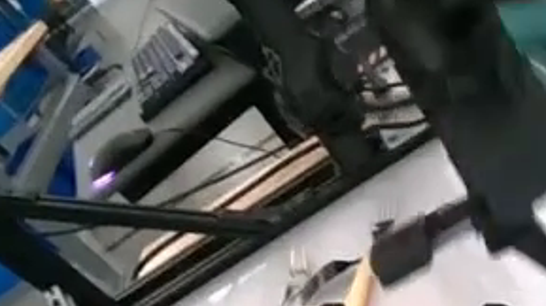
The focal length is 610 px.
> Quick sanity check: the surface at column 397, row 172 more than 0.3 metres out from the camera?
Yes.
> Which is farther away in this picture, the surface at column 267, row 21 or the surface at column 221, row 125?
surface at column 221, row 125
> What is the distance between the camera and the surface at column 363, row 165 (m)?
0.679
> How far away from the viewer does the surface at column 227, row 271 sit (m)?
0.727
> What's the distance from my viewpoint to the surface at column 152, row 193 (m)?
1.057
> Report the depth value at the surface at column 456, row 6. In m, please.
0.267
